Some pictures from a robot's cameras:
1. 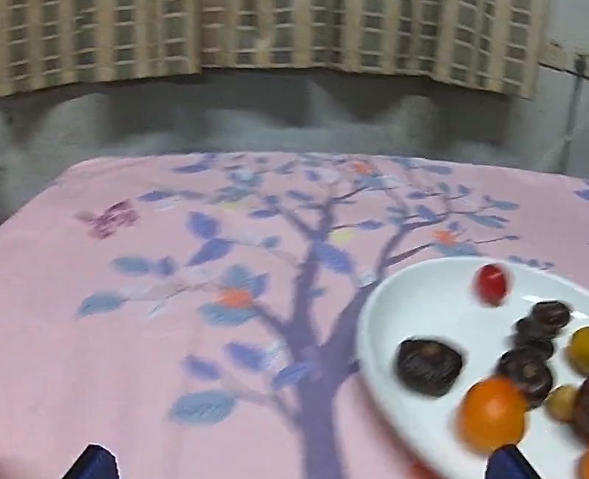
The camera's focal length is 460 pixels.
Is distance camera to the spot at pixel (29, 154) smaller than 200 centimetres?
Yes
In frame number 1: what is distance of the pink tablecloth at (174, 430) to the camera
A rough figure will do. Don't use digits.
Twenty-three centimetres
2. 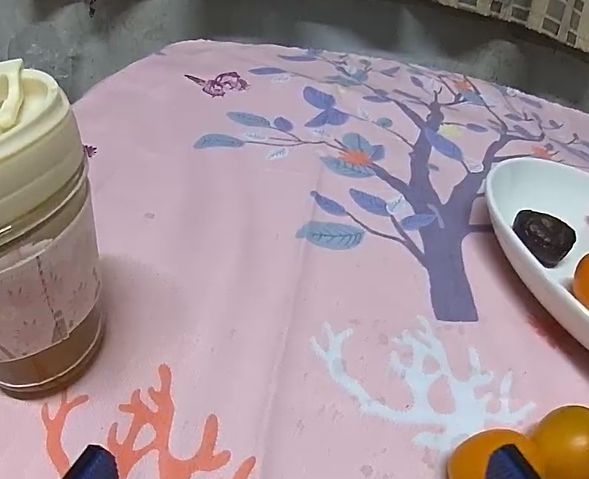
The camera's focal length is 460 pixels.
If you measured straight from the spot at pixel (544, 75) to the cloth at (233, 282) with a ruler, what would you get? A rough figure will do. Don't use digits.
One hundred nine centimetres
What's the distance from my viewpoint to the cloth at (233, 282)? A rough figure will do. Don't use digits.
Twenty-three centimetres
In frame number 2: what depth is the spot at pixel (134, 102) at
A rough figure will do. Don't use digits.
Forty-one centimetres
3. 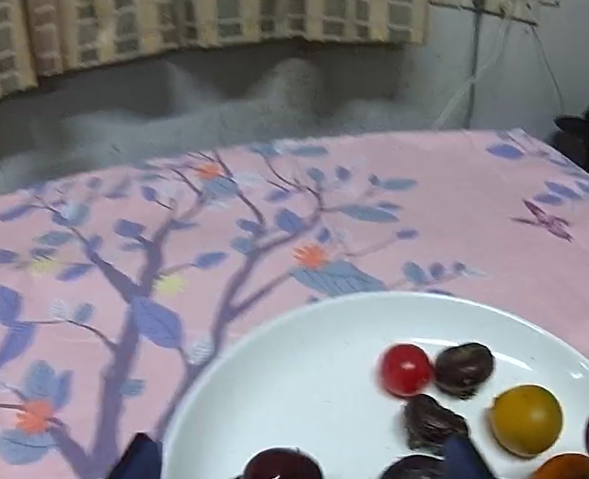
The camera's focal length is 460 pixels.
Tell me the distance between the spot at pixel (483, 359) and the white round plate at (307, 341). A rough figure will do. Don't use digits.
Ten centimetres
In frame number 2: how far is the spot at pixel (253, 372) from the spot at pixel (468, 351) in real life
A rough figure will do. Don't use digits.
Eleven centimetres
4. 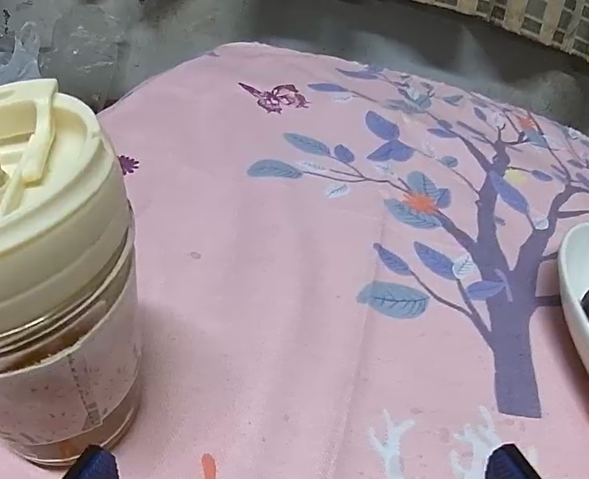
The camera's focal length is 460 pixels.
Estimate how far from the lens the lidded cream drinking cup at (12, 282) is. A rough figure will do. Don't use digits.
Eight centimetres
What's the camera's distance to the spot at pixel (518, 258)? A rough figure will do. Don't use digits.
Twenty-nine centimetres
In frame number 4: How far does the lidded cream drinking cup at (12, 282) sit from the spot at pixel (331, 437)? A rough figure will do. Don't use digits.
Thirteen centimetres
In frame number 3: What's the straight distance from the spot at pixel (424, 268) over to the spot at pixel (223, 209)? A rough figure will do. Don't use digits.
Nineteen centimetres
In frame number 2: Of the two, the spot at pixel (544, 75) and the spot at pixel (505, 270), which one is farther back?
The spot at pixel (544, 75)
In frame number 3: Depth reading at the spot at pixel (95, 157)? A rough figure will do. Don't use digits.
Ninety-one centimetres
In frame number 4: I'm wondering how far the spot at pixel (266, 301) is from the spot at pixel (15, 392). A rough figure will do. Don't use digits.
Fourteen centimetres
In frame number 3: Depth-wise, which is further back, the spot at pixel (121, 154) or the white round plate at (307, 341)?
The spot at pixel (121, 154)
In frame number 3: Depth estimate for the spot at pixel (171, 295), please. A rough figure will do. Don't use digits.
Thirty-one centimetres
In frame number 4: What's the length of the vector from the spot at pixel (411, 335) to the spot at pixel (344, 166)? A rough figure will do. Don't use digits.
Seventeen centimetres
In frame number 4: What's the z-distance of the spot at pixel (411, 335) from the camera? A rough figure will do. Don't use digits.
Twenty-two centimetres
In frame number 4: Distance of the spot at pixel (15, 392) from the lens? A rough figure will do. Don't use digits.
Ten centimetres
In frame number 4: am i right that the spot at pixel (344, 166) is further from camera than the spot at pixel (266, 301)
Yes
